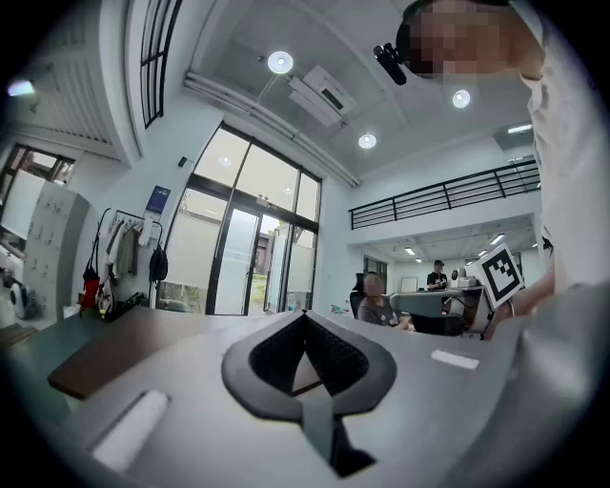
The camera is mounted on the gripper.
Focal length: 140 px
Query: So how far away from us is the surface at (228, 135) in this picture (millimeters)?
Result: The depth of the surface at (228, 135) is 2716 mm.
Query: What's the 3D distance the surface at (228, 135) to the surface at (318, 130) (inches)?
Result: Taking depth into account, the surface at (228, 135) and the surface at (318, 130) are 104.1 in apart.
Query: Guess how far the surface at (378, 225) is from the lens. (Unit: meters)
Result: In camera coordinates, the surface at (378, 225) has a depth of 4.008 m.
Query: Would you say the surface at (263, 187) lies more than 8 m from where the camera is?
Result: no
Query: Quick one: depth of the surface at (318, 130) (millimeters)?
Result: The range from the camera to the surface at (318, 130) is 3766 mm.
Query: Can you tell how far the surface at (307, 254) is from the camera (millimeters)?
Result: The distance from the camera to the surface at (307, 254) is 3839 mm.
